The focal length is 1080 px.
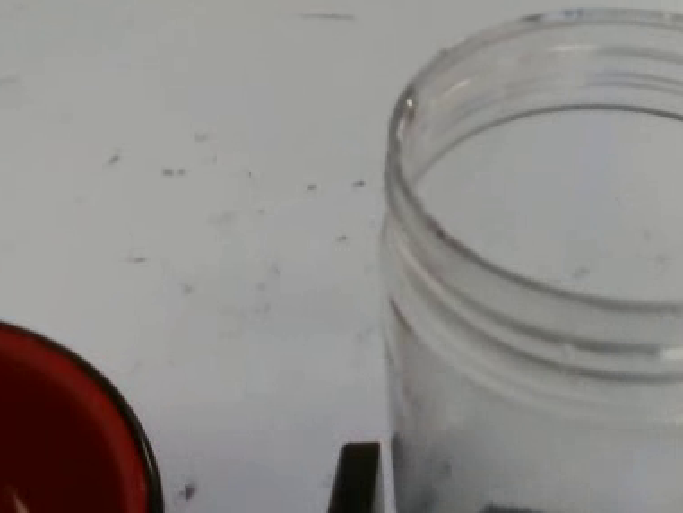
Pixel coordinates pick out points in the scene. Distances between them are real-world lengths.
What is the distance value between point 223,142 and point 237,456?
15.3 cm

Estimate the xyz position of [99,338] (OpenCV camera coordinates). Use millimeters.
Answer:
(-79, 27, 361)

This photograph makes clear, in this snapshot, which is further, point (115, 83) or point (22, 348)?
point (115, 83)

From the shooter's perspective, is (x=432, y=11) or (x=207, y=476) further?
(x=432, y=11)

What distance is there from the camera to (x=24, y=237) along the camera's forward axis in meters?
0.400

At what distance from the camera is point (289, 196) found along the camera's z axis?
406 mm

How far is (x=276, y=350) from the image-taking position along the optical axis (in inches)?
13.83

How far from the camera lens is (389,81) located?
17.95 inches

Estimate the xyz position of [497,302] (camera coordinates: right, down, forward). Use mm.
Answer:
(18, 5, 123)

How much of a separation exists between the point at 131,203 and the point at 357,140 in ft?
0.294

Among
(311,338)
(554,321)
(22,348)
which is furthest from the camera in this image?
(311,338)

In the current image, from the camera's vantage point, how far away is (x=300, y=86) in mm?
457

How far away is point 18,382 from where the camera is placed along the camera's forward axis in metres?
0.281

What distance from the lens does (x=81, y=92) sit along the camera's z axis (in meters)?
0.463

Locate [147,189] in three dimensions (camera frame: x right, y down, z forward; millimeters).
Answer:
(-72, -25, 414)

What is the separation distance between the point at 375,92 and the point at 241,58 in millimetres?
65

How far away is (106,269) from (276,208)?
0.064 metres

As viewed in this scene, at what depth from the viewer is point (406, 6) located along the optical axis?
19.60 inches

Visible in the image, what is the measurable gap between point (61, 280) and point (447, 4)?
22.1cm

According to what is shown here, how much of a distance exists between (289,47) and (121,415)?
0.254 m

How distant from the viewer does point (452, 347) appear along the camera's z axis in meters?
0.133

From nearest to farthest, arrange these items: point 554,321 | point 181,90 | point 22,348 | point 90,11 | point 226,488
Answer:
point 554,321, point 22,348, point 226,488, point 181,90, point 90,11

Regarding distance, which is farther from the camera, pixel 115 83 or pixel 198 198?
pixel 115 83
